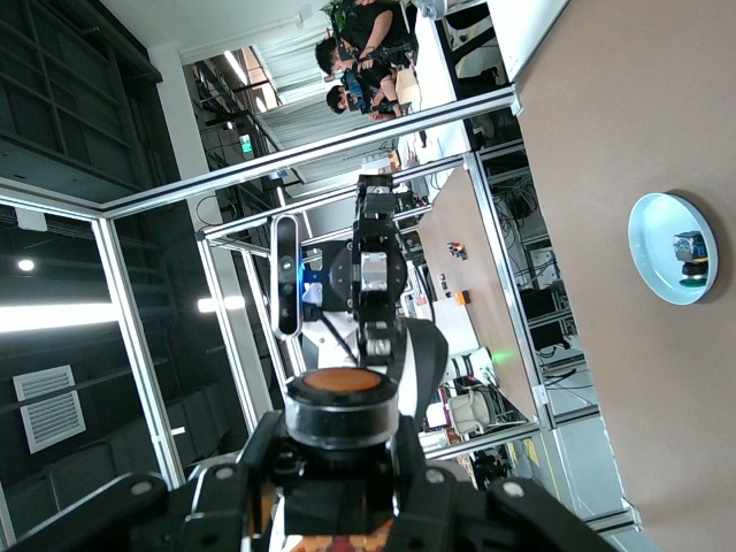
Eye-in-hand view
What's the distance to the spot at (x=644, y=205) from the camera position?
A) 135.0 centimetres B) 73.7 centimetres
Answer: B
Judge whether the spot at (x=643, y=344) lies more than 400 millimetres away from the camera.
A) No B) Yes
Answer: B
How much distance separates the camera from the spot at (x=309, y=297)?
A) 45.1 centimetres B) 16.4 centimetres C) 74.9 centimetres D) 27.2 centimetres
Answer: D
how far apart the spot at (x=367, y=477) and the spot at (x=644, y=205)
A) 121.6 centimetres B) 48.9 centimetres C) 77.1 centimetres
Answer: C
